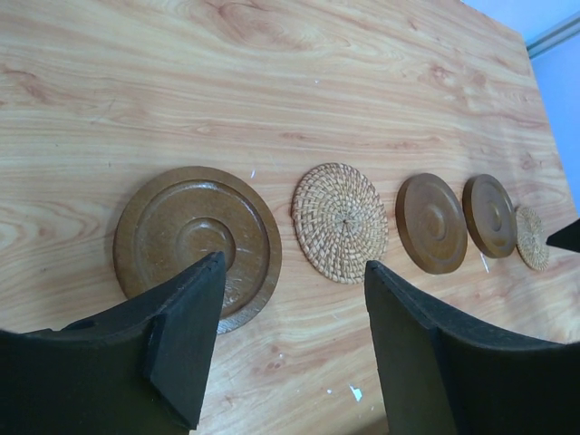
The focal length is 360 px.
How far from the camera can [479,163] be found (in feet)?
1.57

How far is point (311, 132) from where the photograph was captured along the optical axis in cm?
31.5

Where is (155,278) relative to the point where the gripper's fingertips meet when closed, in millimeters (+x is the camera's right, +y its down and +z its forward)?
(-82, 15, 58)

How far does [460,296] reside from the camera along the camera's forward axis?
38.7 centimetres

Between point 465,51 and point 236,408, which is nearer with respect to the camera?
point 236,408

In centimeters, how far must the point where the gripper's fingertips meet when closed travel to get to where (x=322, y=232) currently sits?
14.2

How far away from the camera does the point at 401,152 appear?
0.38 meters

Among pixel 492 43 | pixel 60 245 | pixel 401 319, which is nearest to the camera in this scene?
pixel 401 319

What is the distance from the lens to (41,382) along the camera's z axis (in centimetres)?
4.7

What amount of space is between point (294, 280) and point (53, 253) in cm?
15.5

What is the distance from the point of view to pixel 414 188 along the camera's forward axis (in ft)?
1.20

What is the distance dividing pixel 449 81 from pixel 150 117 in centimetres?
41.7

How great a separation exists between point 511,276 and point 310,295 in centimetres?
33.0

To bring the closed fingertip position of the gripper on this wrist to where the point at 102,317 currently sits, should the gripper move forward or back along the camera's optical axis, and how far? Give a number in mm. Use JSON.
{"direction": "back", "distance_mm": 69}

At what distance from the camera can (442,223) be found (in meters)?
0.39

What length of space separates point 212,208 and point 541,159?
0.63 meters

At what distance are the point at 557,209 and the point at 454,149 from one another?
303 mm

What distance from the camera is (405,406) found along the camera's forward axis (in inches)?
3.59

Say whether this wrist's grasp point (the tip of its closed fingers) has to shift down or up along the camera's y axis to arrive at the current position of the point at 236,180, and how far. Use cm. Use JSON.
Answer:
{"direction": "up", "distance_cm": 4.6}

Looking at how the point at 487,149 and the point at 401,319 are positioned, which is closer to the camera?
the point at 401,319

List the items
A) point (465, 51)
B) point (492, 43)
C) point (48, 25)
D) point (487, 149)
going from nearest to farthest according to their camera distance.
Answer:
1. point (48, 25)
2. point (487, 149)
3. point (465, 51)
4. point (492, 43)

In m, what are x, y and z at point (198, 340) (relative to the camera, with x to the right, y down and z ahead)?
(-0.031, 0.038, 0.111)

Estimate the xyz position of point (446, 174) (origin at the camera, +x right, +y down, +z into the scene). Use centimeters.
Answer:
(18.2, -5.6, 42.5)

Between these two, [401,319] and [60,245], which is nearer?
[401,319]

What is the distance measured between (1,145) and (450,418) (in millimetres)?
233

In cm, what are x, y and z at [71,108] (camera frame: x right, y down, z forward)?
(-13.4, -6.7, 20.8)

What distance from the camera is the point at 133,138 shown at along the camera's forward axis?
22.6 centimetres
